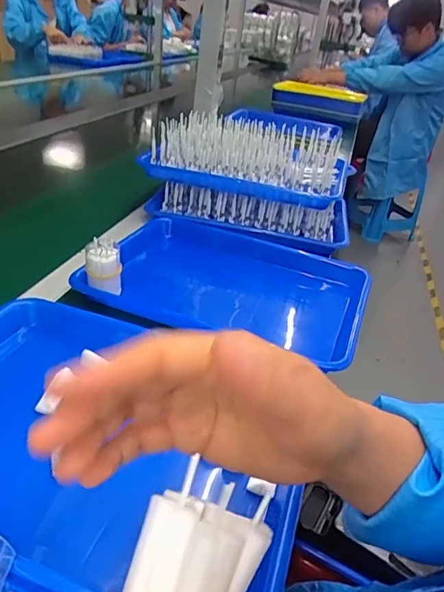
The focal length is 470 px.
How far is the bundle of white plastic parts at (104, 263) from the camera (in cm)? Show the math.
Opposite edges: (104, 239), (104, 291)
Real size ~ 6.1 cm
Size in the image = 291 - 239 = 52 px
Depth = focal length * real size / size in the image = 470 * 6.1 / 52 = 55.1 cm
